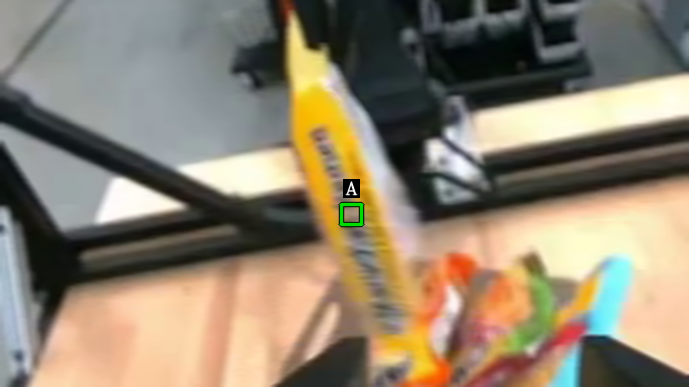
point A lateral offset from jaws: Left 0.036m
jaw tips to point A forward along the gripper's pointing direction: 0.185m
